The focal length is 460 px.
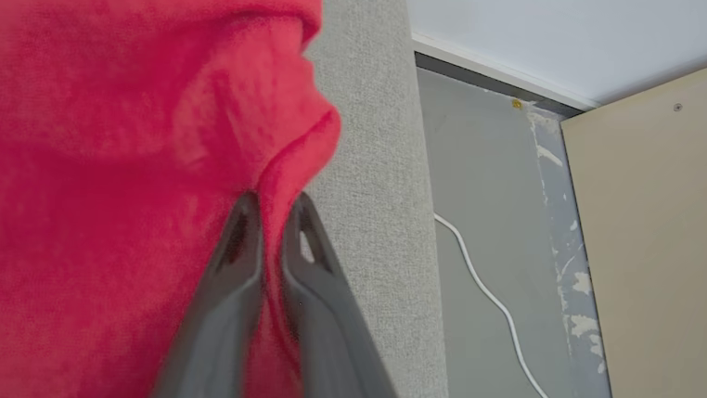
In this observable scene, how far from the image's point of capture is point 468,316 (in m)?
0.725

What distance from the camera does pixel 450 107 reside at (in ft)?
2.620

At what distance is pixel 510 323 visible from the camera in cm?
74.6

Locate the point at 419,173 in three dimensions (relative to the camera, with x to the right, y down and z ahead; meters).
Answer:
(0.041, -0.016, 0.292)

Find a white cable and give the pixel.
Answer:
(513, 334)

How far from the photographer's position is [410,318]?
25.0 cm

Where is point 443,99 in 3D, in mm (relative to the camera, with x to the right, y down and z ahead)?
(152, -170, 794)

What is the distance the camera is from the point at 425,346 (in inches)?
9.96

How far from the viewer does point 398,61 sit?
312mm

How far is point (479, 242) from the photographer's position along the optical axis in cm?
77.6

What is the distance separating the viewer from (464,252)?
0.750m
